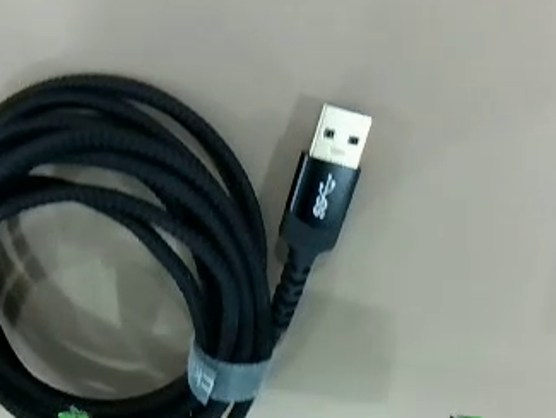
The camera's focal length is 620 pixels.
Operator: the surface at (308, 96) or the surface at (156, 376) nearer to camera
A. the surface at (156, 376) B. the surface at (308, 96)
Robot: B. the surface at (308, 96)
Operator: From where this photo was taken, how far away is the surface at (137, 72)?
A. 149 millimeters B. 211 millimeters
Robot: A. 149 millimeters
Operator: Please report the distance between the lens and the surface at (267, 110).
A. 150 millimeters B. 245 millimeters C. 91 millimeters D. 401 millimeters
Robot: A. 150 millimeters
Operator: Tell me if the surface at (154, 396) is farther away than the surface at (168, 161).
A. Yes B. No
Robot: A. Yes
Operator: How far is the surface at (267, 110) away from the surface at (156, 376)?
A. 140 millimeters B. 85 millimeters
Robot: B. 85 millimeters
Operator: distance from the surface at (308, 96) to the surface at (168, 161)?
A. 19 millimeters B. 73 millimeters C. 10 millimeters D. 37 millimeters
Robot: D. 37 millimeters
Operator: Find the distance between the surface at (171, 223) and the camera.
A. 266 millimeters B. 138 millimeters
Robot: B. 138 millimeters
